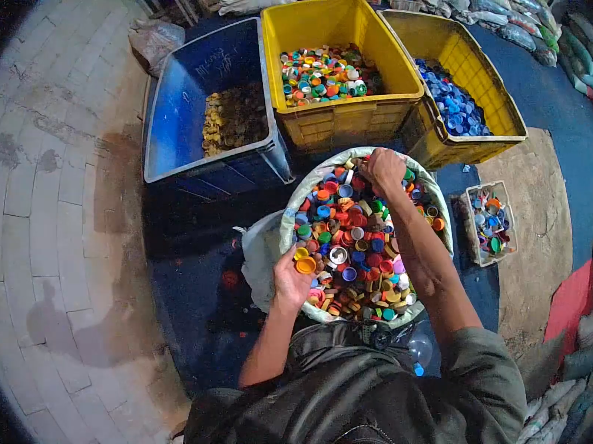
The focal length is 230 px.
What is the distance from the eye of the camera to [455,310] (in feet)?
0.777

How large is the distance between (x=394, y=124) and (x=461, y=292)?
0.596 m

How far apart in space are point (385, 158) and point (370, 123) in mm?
252

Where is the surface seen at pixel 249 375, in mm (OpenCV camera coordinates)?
(-97, 303, 368)

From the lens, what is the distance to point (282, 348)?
396 millimetres

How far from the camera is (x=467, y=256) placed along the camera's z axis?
1.137m

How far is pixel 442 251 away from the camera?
1.014ft

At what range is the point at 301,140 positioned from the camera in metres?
0.706

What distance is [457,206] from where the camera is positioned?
45.39 inches

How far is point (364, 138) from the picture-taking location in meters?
0.761

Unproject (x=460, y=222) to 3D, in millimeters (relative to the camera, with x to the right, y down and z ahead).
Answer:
(1012, 0, 1140)

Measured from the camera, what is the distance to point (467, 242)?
3.722 ft

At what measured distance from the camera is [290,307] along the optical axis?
1.335 ft

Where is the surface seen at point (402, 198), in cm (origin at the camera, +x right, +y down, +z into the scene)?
(19.7, -4.4, 39.2)

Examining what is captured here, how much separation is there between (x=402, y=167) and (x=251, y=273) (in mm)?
674
